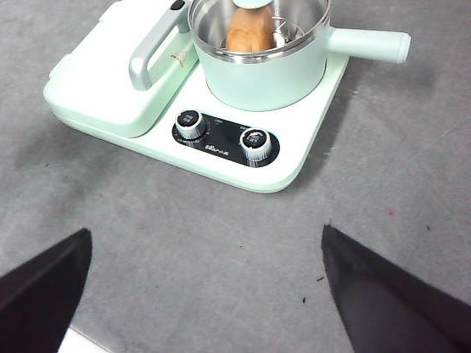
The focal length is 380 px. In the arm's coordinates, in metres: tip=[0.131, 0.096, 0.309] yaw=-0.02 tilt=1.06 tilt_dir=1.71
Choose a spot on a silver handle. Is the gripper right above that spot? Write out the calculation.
Silver handle: at (150, 49)
Where the gripper would land: below the image
Error right in the image ~ -0.112 m
Error up in the image ~ 0.322 m
Image right, in the arm's axes = (cos(yaw), sin(yaw)) = (cos(-0.02), sin(-0.02)) = (1.000, -0.020)
Image up, in the arm's axes = (-sin(yaw), cos(yaw)) = (0.020, 1.000)
Move = error right * image right + error up * image up = -0.112 * (1.000, -0.020) + 0.322 * (0.020, 1.000) = (-0.106, 0.324) m
Target = tip + move = (0.131, 0.096) + (-0.106, 0.324) = (0.025, 0.420) m
Distance to move = sqrt((-0.106)**2 + 0.324**2) = 0.341 m
Lined up (within 0.02 m)? 0.341 >= 0.02, so no
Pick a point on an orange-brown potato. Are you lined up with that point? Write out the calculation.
Orange-brown potato: at (249, 29)
Where the gripper would land: below the image
Error right in the image ~ 0.008 m
Error up in the image ~ 0.309 m
Image right, in the arm's axes = (cos(yaw), sin(yaw)) = (cos(-0.02), sin(-0.02)) = (1.000, -0.020)
Image up, in the arm's axes = (-sin(yaw), cos(yaw)) = (0.020, 1.000)
Move = error right * image right + error up * image up = 0.008 * (1.000, -0.020) + 0.309 * (0.020, 1.000) = (0.014, 0.309) m
Target = tip + move = (0.131, 0.096) + (0.014, 0.309) = (0.145, 0.405) m
Distance to move = sqrt(0.014**2 + 0.309**2) = 0.309 m
Lined up (within 0.02 m)? 0.309 >= 0.02, so no
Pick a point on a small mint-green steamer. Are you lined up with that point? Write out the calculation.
Small mint-green steamer: at (263, 73)
Where the gripper would land: below the image
Error right in the image ~ 0.015 m
Error up in the image ~ 0.260 m
Image right, in the arm's axes = (cos(yaw), sin(yaw)) = (cos(-0.02), sin(-0.02)) = (1.000, -0.020)
Image up, in the arm's axes = (-sin(yaw), cos(yaw)) = (0.020, 1.000)
Move = error right * image right + error up * image up = 0.015 * (1.000, -0.020) + 0.260 * (0.020, 1.000) = (0.020, 0.260) m
Target = tip + move = (0.131, 0.096) + (0.020, 0.260) = (0.151, 0.356) m
Distance to move = sqrt(0.020**2 + 0.260**2) = 0.261 m
Lined up (within 0.02 m)? 0.261 >= 0.02, so no
